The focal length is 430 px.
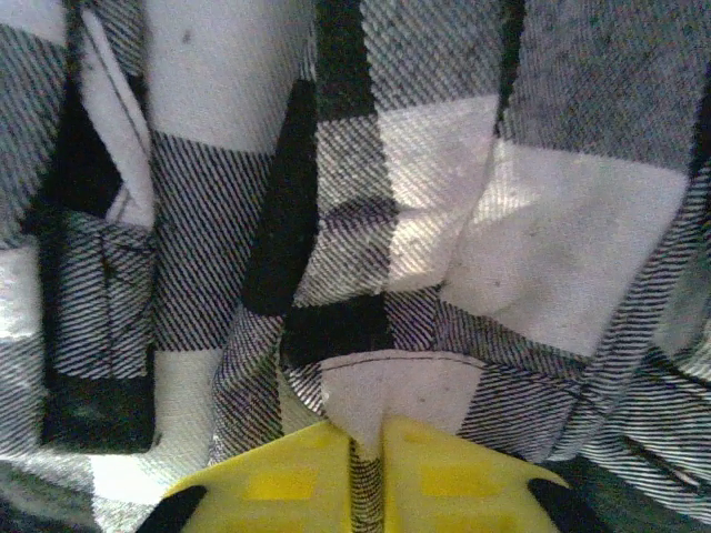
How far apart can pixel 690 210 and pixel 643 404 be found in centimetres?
4.1

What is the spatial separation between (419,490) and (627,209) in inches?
2.41

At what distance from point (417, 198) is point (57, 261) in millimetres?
63

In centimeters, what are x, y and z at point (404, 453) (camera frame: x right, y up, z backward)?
(0.8, -3.1, -7.2)

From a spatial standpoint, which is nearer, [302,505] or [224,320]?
[302,505]

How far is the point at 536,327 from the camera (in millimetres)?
87

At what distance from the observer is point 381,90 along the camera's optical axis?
0.225 ft

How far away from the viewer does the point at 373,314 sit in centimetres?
8.5

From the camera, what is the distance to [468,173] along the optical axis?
76 millimetres

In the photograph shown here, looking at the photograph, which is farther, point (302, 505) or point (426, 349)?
point (426, 349)

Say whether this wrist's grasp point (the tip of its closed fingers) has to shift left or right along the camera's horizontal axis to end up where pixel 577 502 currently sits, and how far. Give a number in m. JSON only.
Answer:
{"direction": "right", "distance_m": 0.028}

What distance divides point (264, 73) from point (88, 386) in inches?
2.56

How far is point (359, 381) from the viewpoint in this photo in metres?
0.08

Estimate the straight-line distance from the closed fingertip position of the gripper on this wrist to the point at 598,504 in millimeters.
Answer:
60

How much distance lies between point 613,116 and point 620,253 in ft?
0.08

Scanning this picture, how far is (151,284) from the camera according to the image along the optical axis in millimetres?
80

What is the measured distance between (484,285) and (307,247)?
0.04 m

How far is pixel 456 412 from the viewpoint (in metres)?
0.09

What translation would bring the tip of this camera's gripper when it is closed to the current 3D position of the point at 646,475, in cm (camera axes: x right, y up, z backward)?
(6.1, -0.9, -0.1)

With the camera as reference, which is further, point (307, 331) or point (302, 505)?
point (307, 331)

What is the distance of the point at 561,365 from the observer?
8.7cm

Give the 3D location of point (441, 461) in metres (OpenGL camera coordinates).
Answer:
(0.014, -0.032, -0.070)

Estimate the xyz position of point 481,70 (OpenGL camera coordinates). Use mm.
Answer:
(20, 32, -69)

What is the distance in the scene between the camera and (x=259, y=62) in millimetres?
72
